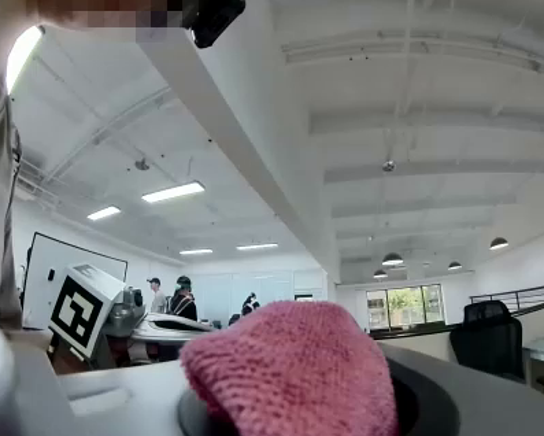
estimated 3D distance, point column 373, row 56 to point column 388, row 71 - 1.5 feet
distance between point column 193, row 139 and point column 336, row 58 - 7.6 feet
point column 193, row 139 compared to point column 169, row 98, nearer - Point column 169, row 98
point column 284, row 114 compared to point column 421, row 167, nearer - Point column 284, row 114
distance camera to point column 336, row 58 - 5.7 feet
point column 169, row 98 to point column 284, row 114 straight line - 5.6 feet
